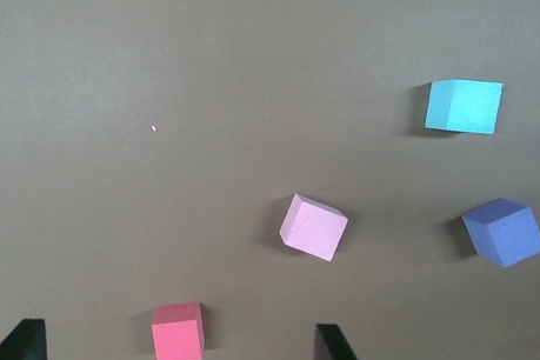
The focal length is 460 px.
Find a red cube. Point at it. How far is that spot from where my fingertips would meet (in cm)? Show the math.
Where the fingertips would meet: pixel (180, 346), depth ≈ 16.4 cm
Red cube: pixel (177, 334), depth ≈ 60.1 cm
Forward = object depth - fingertip depth = 60.1 - 16.4 = 43.7 cm
Right of the fingertips ≈ -3.3 cm
Down from the fingertips ≈ 14.9 cm
Distance = sqrt(forward^2 + right^2 + down^2) = sqrt(43.7^2 + (-3.3)^2 + 14.9^2) = 46.3 cm
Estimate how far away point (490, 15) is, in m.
0.59
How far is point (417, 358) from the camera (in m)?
0.66
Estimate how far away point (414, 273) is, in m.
0.64
